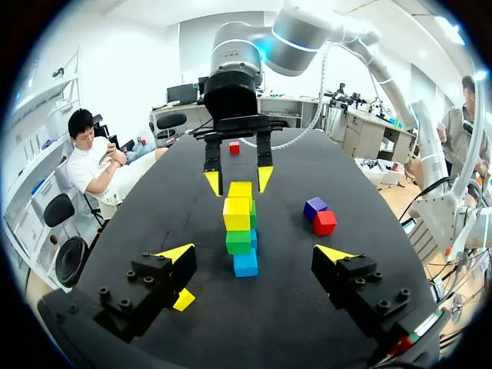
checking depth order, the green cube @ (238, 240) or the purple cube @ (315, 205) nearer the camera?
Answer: the green cube
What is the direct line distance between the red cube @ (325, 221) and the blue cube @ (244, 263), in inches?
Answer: ~5.8 inches
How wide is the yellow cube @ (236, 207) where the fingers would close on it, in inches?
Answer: ~1.2 inches
